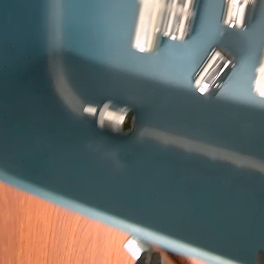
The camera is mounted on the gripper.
the surface at (227, 5) camera range ... 139 millimetres
measured depth of the surface at (129, 99) ... 188 millimetres
the surface at (92, 114) vs the surface at (249, 141) depth delta ... 38 millimetres
lens-to-surface at (51, 220) distance ... 257 millimetres
sensor-to-surface at (214, 91) distance ... 153 millimetres
the surface at (15, 120) z distance from camera ... 182 millimetres
3D distance between the surface at (15, 120) and the surface at (129, 99) ... 60 millimetres
